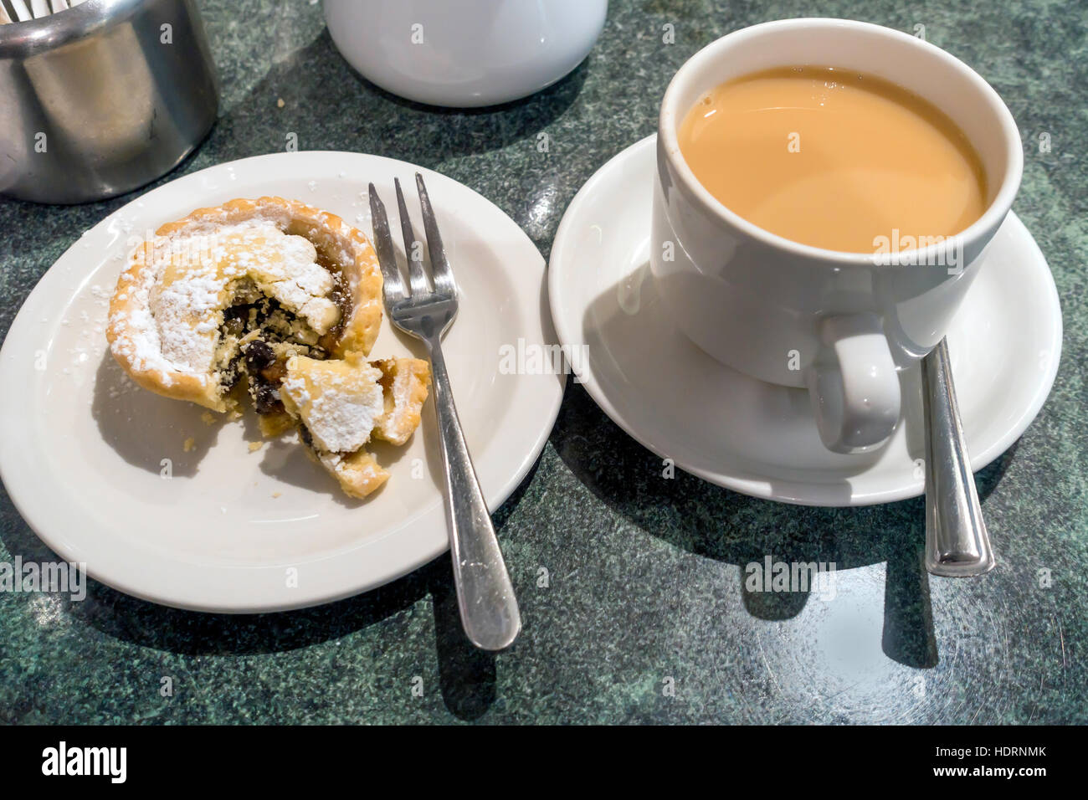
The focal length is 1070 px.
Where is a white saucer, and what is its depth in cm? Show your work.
Location: (757, 411)
Opposite edges: (553, 319), (1040, 406)
Apparent size = sqrt((1040 - 553)**2 + (406 - 319)**2) = 495 px
Physical size ~ 14.8 cm
Depth = focal length * physical size / apparent size = 1070 * 14.8 / 495 = 32.0 cm
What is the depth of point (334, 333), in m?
0.332
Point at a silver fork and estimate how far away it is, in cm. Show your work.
Location: (461, 479)
Opposite edges: (396, 182), (497, 648)
Apparent size = sqrt((497 - 396)**2 + (648 - 182)**2) = 477 px
Physical size ~ 13.1 cm
Depth = focal length * physical size / apparent size = 1070 * 13.1 / 477 = 29.4 cm
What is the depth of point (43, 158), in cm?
36.2
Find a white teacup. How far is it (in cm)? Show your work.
Location: (808, 283)
Opposite edges: (823, 443), (853, 22)
Apparent size = sqrt((853 - 823)**2 + (443 - 22)**2) = 422 px
Physical size ~ 11.1 cm
Depth = focal length * physical size / apparent size = 1070 * 11.1 / 422 = 28.1 cm
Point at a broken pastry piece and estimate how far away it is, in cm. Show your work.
Location: (354, 412)
Opposite edges: (297, 424), (425, 393)
Apparent size = sqrt((425 - 297)**2 + (424 - 393)**2) = 132 px
Physical size ~ 3.8 cm
Depth = focal length * physical size / apparent size = 1070 * 3.8 / 132 = 30.8 cm
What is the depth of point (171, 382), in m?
0.306
